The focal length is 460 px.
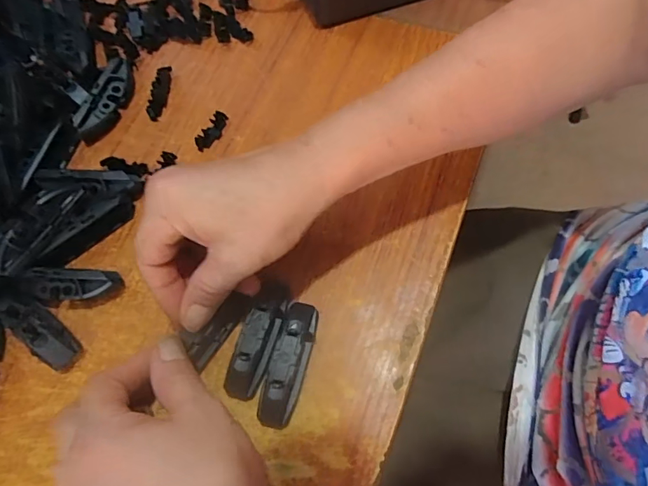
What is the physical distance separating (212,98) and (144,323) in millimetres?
185

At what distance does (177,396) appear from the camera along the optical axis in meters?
0.240

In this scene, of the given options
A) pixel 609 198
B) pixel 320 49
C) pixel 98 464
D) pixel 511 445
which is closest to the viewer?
pixel 98 464

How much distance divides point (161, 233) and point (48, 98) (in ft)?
0.669

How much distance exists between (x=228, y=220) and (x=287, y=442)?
137 millimetres

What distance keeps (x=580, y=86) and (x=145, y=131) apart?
313mm

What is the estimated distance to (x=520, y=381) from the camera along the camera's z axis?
13.98 inches

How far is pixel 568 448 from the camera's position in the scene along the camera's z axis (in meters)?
0.295

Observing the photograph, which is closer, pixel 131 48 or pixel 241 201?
pixel 241 201

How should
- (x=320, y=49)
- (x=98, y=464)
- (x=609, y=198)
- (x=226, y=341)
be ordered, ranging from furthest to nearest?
1. (x=609, y=198)
2. (x=320, y=49)
3. (x=226, y=341)
4. (x=98, y=464)

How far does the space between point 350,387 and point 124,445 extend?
0.420 feet

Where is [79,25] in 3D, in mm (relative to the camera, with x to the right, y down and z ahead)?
(-203, -182, 400)

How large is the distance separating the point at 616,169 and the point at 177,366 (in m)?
1.093

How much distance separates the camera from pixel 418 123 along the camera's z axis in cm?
24.3

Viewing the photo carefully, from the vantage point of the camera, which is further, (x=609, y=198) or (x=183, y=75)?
(x=609, y=198)

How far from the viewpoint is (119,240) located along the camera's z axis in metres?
0.339

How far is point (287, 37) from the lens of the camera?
15.65 inches

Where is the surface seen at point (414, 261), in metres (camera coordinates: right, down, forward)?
(0.062, 0.013, 0.310)

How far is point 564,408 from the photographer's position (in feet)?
1.011

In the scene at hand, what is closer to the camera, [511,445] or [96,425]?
[96,425]

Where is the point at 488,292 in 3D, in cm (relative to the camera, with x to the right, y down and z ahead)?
(14.9, 4.5, 40.7)

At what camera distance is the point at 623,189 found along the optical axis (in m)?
1.020

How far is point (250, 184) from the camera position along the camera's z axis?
0.237 metres
